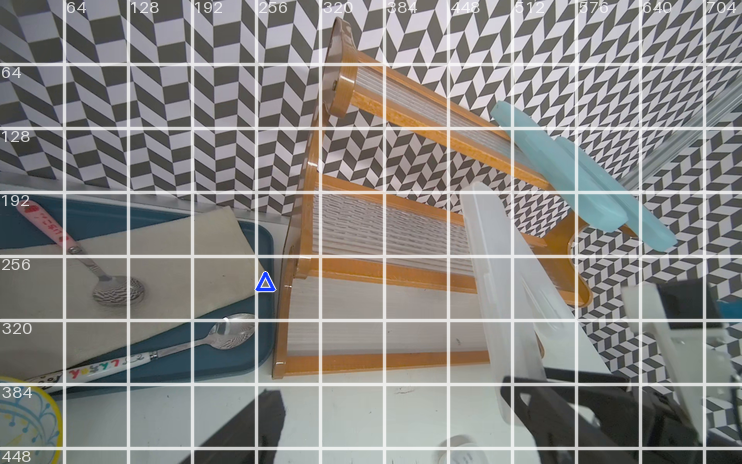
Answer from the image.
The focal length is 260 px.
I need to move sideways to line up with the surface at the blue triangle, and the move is 6.9 in to the left.
